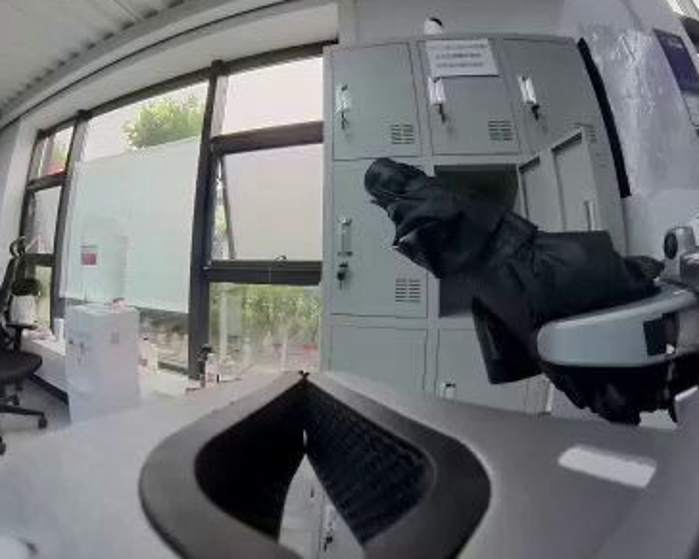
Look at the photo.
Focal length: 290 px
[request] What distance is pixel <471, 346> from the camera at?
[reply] 77.4 cm
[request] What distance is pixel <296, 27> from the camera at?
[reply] 144.0 cm
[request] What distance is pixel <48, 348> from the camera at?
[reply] 153.2 cm
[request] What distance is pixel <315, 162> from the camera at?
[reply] 165.6 cm
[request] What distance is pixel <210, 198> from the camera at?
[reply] 167.3 cm
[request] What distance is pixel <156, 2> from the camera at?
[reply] 122.1 cm
